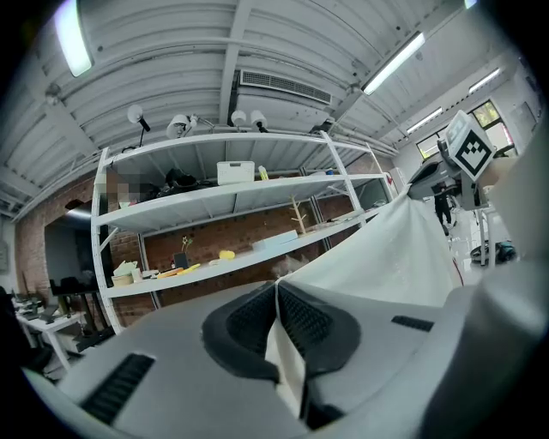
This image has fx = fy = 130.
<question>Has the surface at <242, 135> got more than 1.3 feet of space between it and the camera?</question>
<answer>Yep.</answer>
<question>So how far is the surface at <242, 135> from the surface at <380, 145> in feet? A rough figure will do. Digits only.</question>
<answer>12</answer>
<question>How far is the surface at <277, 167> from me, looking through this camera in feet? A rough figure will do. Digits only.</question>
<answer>5</answer>
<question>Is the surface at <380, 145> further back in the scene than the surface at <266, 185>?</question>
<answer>Yep.</answer>
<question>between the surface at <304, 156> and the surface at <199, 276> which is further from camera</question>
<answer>surface at <304, 156></answer>
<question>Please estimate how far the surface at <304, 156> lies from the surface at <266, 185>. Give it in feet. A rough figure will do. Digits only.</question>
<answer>3</answer>
